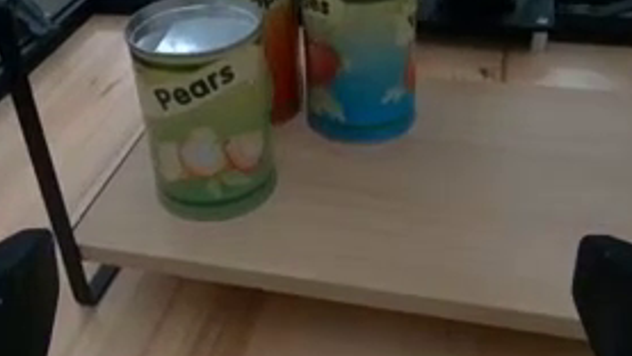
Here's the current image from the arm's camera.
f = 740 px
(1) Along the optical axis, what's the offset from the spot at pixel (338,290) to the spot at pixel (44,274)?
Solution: -25.3 cm
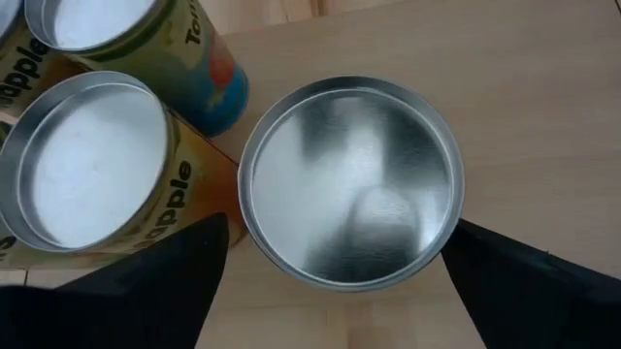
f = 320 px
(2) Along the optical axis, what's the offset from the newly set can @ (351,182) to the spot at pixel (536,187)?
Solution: 7.8 cm
